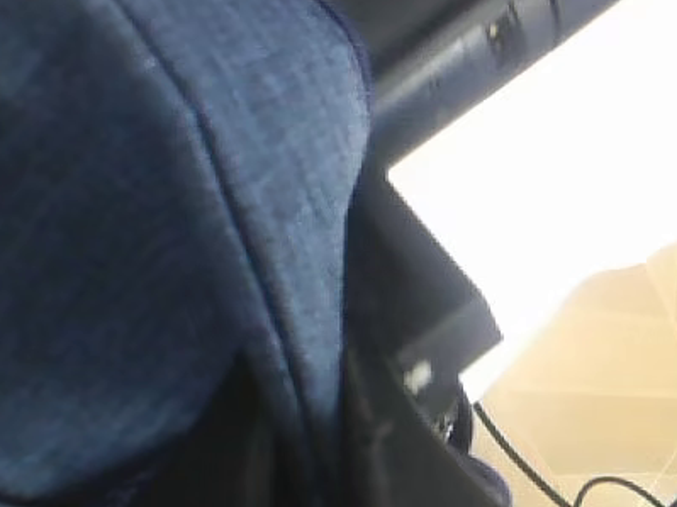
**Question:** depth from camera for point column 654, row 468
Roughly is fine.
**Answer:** 1.7 m

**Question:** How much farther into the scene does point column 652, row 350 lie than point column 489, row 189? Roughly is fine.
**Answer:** 1.2 m

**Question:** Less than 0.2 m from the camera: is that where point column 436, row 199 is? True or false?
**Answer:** false

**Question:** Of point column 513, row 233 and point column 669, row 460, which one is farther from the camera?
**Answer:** point column 669, row 460

